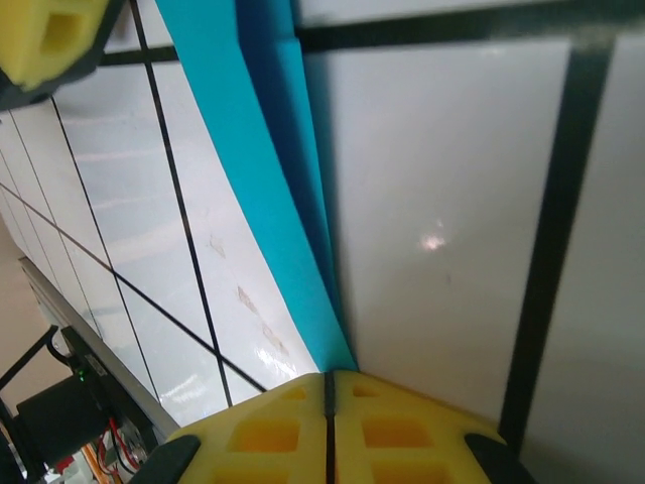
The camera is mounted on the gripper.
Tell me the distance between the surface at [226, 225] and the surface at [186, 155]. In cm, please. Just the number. 2.2
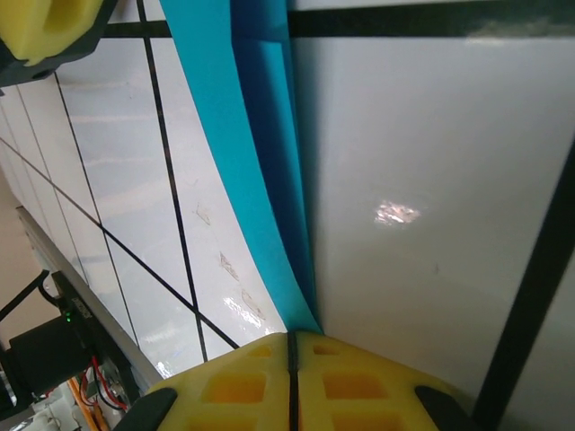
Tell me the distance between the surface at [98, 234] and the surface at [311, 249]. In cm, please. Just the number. 18.8
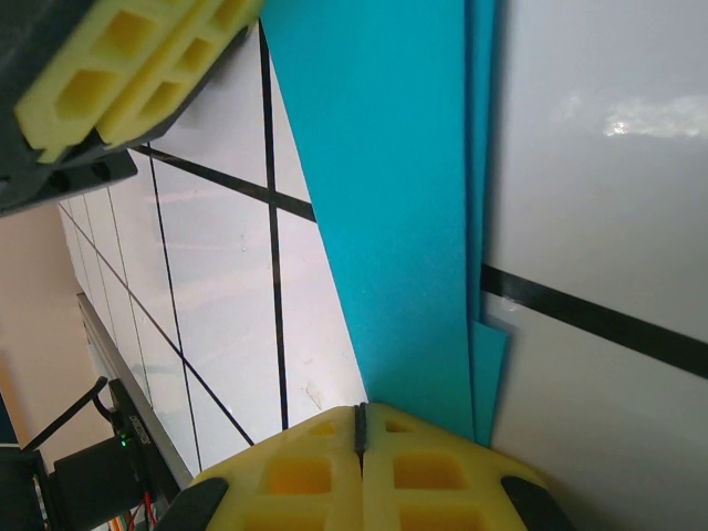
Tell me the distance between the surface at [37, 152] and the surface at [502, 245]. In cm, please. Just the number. 7.2
